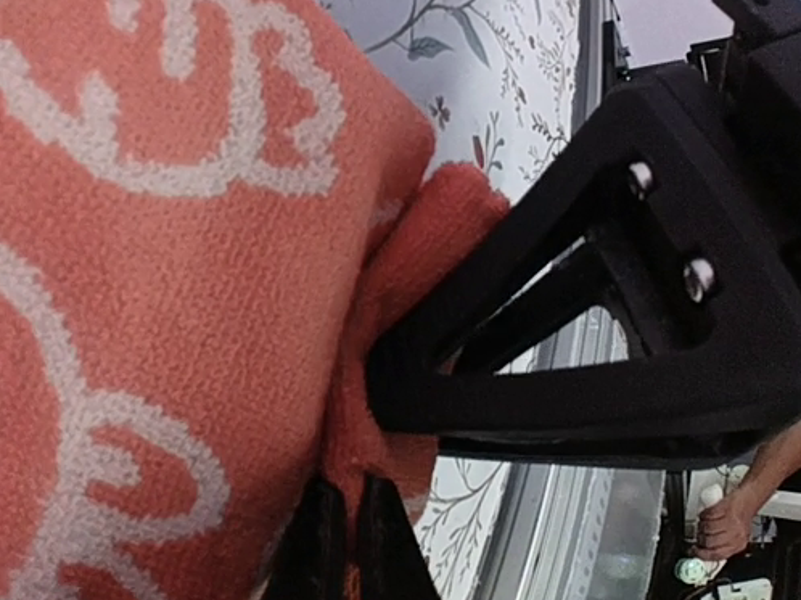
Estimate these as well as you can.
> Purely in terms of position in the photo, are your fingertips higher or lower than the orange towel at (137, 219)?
lower
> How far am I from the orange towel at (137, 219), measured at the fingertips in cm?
6.5 cm
